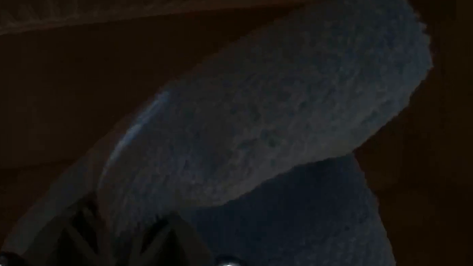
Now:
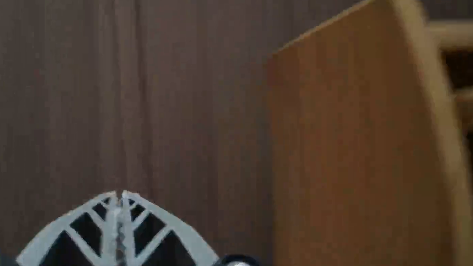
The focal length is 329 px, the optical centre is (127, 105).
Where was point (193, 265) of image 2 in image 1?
on the gripper
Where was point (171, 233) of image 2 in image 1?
on the gripper
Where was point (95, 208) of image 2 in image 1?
on the gripper
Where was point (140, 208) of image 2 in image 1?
on the gripper
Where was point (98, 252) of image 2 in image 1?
on the gripper
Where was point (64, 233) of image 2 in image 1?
on the gripper
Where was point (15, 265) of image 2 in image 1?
on the gripper
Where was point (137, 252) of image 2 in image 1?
on the gripper
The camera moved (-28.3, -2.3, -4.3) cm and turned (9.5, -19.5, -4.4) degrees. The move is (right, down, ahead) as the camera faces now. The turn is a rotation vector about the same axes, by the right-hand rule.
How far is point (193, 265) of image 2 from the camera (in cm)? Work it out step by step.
Match in image 1: it moves with the camera, so can't triangulate
Estimated depth ≈ 7.8 cm
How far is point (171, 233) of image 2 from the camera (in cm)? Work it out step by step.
Match in image 1: it moves with the camera, so can't triangulate
Estimated depth ≈ 9.2 cm
